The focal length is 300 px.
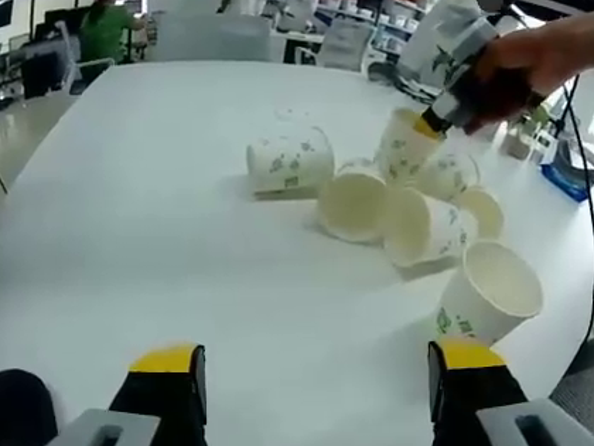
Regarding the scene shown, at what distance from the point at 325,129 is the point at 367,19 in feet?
16.777

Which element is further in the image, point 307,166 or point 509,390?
point 307,166

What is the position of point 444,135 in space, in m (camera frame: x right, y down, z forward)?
(0.177, -0.105, 0.318)

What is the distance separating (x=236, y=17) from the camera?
2.966 feet

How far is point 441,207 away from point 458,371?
0.208 meters

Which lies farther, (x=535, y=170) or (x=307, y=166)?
(x=535, y=170)

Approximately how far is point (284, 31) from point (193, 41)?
2.372 m

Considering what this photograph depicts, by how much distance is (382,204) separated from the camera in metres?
0.276

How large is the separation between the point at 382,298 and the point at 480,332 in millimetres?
101

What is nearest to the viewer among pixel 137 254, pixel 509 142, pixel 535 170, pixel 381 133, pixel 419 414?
pixel 419 414

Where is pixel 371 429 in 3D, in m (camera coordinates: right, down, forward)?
(0.046, 0.137, 0.159)

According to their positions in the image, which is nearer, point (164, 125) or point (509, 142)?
point (164, 125)

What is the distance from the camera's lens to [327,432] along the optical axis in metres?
0.157

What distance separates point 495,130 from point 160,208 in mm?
916

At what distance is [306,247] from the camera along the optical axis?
288 mm

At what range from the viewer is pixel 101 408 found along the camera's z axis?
13.7 cm

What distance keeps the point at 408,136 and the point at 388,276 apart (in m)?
0.160

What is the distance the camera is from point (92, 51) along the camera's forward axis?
4.751ft

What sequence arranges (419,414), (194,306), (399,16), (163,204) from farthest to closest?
(399,16) → (163,204) → (194,306) → (419,414)

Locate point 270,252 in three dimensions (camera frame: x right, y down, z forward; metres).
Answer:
(-0.024, 0.027, 0.276)

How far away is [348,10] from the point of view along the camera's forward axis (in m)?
4.191

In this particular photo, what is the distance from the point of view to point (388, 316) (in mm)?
235

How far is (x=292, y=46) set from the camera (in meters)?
2.482
